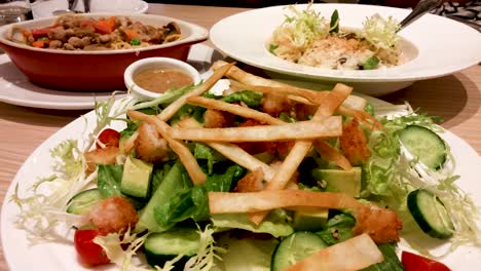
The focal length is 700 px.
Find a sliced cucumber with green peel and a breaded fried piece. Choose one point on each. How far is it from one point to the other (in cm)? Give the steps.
Sliced cucumber with green peel: pixel (430, 214), depth ~ 46.4 cm
Breaded fried piece: pixel (377, 224), depth ~ 43.8 cm
Difference across the image ~ 4.0 cm
Depth difference = 46.4 - 43.8 = 2.6 cm
Total distance = sqrt(difference across the image**2 + depth difference**2) = sqrt(4.0**2 + 2.6**2) = 4.8 cm
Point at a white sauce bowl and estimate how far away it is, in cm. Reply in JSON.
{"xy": [155, 65], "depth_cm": 68.5}
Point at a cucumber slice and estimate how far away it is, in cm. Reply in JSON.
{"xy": [172, 246], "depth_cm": 44.3}
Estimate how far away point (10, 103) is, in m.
0.675
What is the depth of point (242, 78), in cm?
53.5
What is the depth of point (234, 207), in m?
0.427
